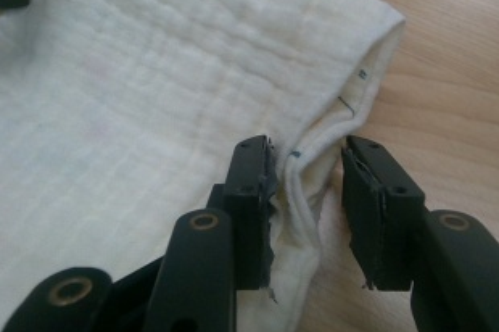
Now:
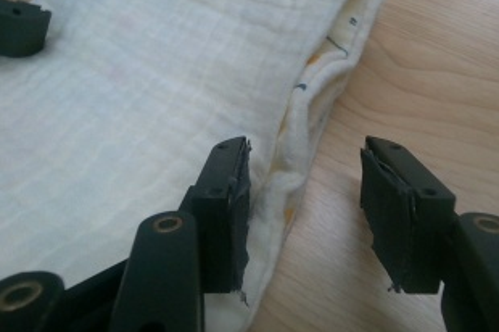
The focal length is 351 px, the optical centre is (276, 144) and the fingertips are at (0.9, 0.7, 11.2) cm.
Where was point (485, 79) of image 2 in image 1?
[442, 82]
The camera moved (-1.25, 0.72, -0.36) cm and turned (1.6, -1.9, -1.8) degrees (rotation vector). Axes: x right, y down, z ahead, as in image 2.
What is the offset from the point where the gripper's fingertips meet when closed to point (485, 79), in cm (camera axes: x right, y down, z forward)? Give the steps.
Same point in image 1: (442, 82)
Lens distortion: small
Without the rotation = (442, 82) rotated by (-1.6, 1.9, 1.8) degrees = (457, 97)
Disparity in x = 457 - 485 = -28 px
Pixels from centre = 457 - 276 = 181 px
Depth = (focal length * move right - pixels from centre * move ahead) / disparity = (351 * (-1.25) - 181 * (-0.36)) / (-28) = (-438.75 - (-65.16)) / (-28) = -373.59 / (-28) = 13.3 cm
Right of the camera = (x - centre x) * depth / focal length = (485 - 276) * 13.3 / 351 = 7.9 cm
Down from the camera = (y - centre y) * depth / focal length = (79 - 144) * 13.3 / 351 = -2.5 cm
Offset = (right, down, depth) - fingertips = (7.9, -2.5, 13.3) - (0.9, 0.7, 11.2) = (7.0, -3.2, 2.1) cm
Between the fingers? no
